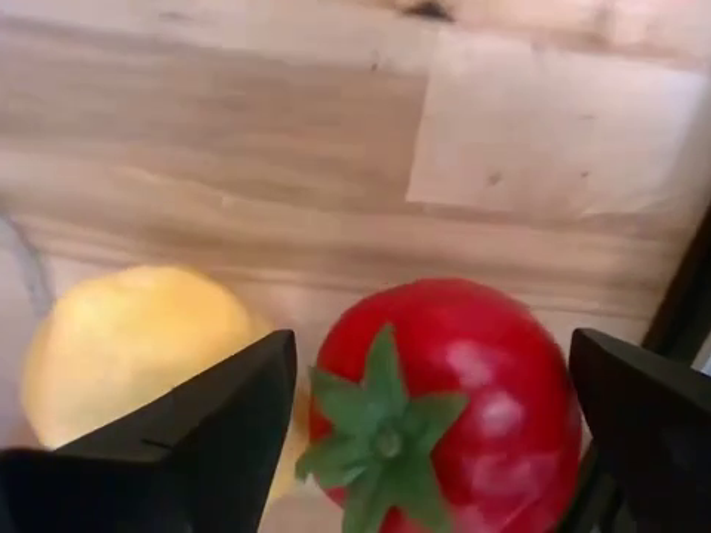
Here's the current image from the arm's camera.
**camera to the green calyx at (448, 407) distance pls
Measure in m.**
0.09

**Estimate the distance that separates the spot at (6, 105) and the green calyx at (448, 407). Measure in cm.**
13

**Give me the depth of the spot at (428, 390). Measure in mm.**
96

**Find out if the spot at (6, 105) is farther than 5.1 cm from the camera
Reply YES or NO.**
YES.

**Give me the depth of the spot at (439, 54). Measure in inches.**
5

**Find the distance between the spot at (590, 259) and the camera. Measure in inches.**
6

